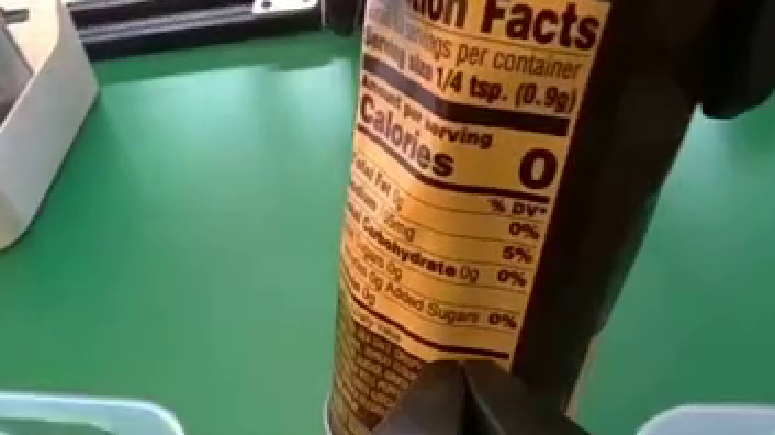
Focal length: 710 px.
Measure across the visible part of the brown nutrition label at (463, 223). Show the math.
True size ≈ 3.4 cm
Endpoints: (347, 199), (543, 241)
Apparent size = sqrt((543 - 347)^2 + (241 - 199)^2) = 200 px
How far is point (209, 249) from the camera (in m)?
0.40
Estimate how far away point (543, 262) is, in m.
0.11
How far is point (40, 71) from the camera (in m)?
0.45
